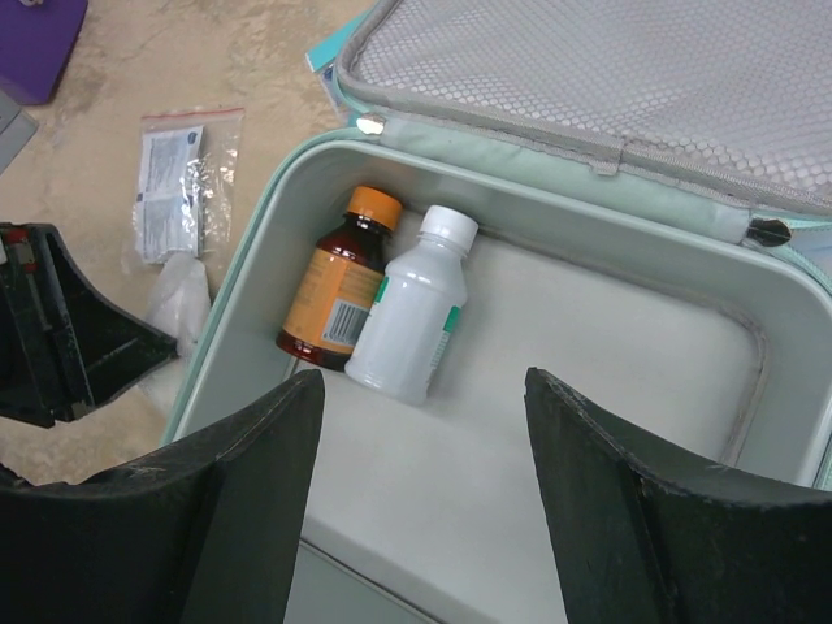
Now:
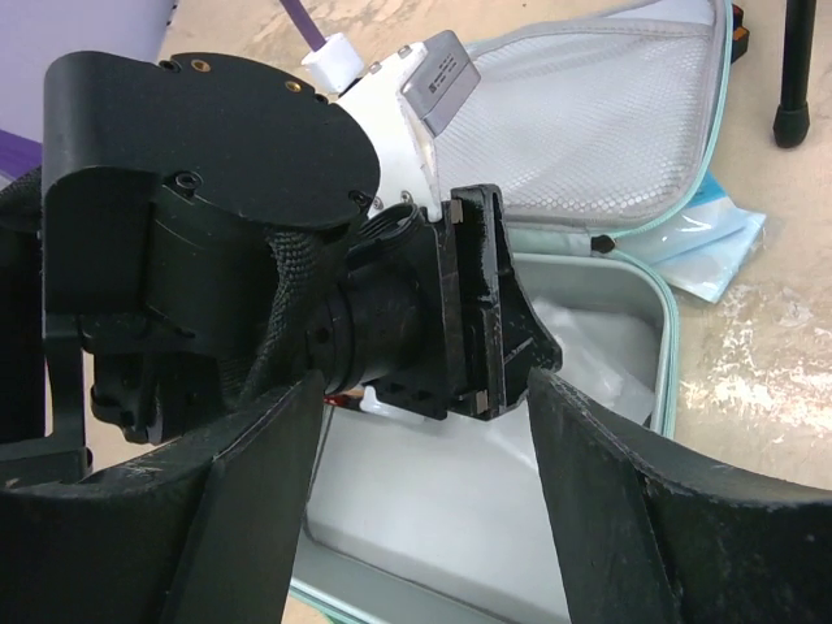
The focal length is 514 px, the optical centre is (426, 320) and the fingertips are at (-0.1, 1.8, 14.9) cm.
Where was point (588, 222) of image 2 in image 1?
[758, 195]
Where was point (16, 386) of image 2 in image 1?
out of view
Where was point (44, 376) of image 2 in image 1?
out of view
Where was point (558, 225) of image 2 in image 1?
[705, 188]
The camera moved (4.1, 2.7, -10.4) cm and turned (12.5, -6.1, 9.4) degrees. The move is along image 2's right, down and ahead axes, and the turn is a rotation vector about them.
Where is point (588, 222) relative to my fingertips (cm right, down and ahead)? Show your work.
Match in image 1: (758, 195)
Lens distortion: small
Corrected for the turn = (758, 195) rotated by (-12.5, 6.1, -9.4) degrees = (808, 246)
Parallax in x = 808 - 588 = 220 px
Pixels from centre = 808 - 426 = 382 px
Depth = (focal length * move right - pixels from centre * move ahead) / parallax = (514 * 4.1 - 382 * (-10.4)) / 220 = (2107.4 - (-3972.8)) / 220 = 6080.2 / 220 = 27.6 cm
Right of the camera = (x - centre x) * depth / focal length = (588 - 426) * 27.6 / 514 = 8.7 cm
Down from the camera = (y - centre y) * depth / focal length = (222 - 320) * 27.6 / 514 = -5.3 cm
From the fingertips = (right, down, depth) - fingertips = (8.7, -5.3, 27.6) - (-0.1, 1.8, 14.9) = (8.8, -7.1, 12.7) cm
Between the fingers? no
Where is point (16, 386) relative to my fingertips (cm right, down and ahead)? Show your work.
Match in image 1: out of view, so can't triangulate
Depth: about 13.2 cm
Right of the camera: about -10.7 cm
Down from the camera: about 1.7 cm
From the fingertips = (right, down, depth) - fingertips = (-10.7, 1.7, 13.2) - (-0.1, 1.8, 14.9) = (-10.6, -0.1, -1.7) cm
Between the fingers? no
